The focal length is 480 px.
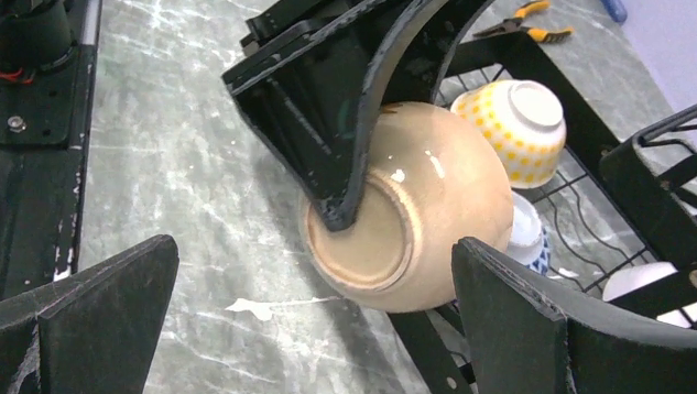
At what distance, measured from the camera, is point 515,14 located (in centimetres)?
63.8

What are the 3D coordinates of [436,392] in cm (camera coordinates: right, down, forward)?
(6.2, 13.7, 34.0)

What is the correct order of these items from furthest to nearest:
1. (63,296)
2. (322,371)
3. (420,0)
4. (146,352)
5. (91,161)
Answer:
(91,161)
(322,371)
(420,0)
(146,352)
(63,296)

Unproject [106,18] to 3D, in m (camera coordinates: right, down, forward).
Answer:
(-0.236, -0.174, 0.451)

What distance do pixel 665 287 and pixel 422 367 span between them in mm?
199

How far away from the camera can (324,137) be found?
0.202 m

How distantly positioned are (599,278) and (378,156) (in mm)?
334

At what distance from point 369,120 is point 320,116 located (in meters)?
0.022

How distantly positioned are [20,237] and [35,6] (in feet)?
0.530

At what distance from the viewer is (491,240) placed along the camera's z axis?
0.231m

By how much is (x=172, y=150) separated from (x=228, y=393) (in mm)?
202

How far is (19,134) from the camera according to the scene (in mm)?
358

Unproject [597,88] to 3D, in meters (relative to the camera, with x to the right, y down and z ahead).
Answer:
(0.322, -0.141, 0.625)

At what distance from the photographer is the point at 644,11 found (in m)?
0.697

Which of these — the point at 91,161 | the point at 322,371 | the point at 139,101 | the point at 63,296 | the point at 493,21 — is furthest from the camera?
the point at 493,21

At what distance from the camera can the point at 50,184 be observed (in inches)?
13.96

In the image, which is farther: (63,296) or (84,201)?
(84,201)

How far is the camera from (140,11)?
467 millimetres

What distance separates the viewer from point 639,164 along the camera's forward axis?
0.178 m

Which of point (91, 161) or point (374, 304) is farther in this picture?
point (91, 161)

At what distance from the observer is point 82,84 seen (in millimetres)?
401

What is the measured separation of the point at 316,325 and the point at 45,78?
303 millimetres

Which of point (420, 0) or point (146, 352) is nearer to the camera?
point (146, 352)
